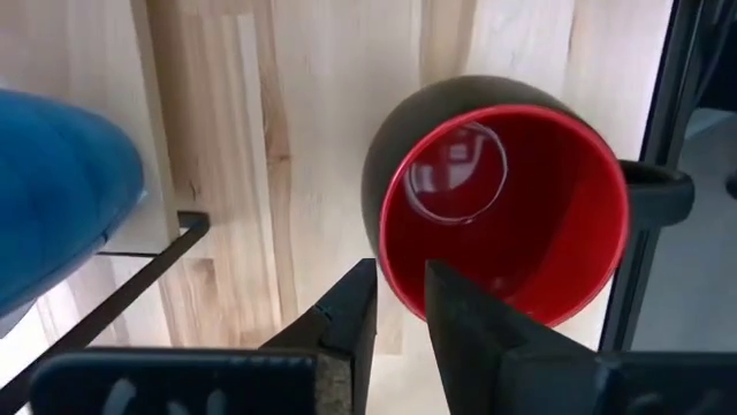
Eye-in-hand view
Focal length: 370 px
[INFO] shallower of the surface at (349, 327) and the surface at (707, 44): The surface at (349, 327).
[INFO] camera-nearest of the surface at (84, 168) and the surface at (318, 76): The surface at (84, 168).
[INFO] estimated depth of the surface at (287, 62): 21.5 cm.
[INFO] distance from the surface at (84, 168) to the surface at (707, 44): 30.8 cm.
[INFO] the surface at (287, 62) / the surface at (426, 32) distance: 8.1 cm.
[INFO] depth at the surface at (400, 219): 19.9 cm.
